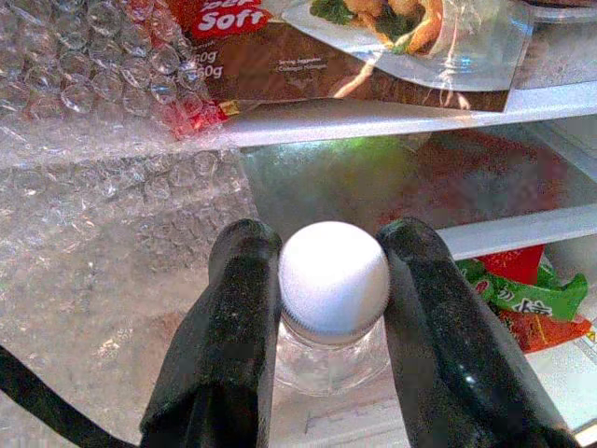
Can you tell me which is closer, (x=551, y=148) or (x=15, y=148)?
(x=15, y=148)

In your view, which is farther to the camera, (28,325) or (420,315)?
(28,325)

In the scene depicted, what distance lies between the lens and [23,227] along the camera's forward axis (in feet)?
0.428

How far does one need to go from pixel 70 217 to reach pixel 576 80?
0.265 meters

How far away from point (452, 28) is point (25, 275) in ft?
0.645

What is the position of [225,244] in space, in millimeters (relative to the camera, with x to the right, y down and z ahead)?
(-18, 5, 89)

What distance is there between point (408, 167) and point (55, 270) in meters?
0.407

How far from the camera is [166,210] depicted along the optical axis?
0.156 meters

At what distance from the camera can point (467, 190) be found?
0.445 metres

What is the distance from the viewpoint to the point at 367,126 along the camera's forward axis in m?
0.175

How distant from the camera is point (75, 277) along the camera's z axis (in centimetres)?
14.9

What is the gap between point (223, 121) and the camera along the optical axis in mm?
154

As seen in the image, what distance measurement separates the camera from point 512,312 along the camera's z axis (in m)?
0.522

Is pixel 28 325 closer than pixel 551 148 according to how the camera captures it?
Yes

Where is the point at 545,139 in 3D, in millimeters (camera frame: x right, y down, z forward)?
(326, -111, 502)

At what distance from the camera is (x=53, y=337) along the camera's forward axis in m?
0.149

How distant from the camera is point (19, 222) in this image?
129 millimetres

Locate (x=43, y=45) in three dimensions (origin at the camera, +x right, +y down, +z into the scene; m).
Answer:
(-0.078, -0.054, 0.114)

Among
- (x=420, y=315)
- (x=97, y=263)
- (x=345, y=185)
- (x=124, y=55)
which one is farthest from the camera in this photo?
(x=345, y=185)

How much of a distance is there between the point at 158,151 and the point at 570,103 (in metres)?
0.223

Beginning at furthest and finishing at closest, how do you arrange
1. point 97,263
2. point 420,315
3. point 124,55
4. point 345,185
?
point 345,185 > point 97,263 > point 124,55 > point 420,315

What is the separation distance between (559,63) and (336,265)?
20.2 cm

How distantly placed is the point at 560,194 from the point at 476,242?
158mm
